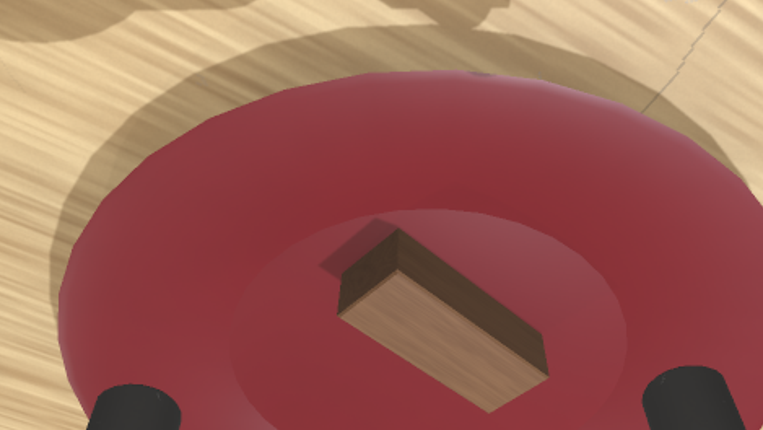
Does the direction the gripper faces take it within 0.021 m of the plate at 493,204? Reply YES or NO. Answer: NO
Does the spot at 648,85 lie left or right of the jaws? Tell me briefly. Answer: The spot at 648,85 is positioned to the gripper's right.
Is the block left or right of the gripper, and by how much? Use a full sentence. Answer: Laterally, the block lies away from the gripper tips by 0.010 m to the right.
